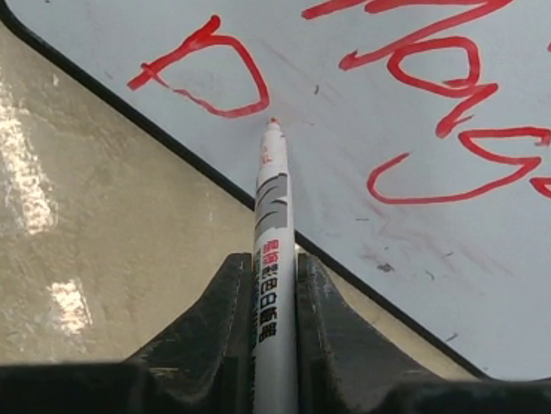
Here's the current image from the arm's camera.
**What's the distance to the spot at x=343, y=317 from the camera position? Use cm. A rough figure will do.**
10 centimeters

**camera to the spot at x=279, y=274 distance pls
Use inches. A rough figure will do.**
5 inches

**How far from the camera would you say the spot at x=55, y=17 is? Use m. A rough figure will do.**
0.18 meters

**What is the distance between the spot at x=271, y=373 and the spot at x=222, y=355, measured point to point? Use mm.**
24 millimeters

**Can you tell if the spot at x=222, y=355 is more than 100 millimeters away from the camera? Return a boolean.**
false

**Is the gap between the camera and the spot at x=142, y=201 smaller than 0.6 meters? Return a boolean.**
true

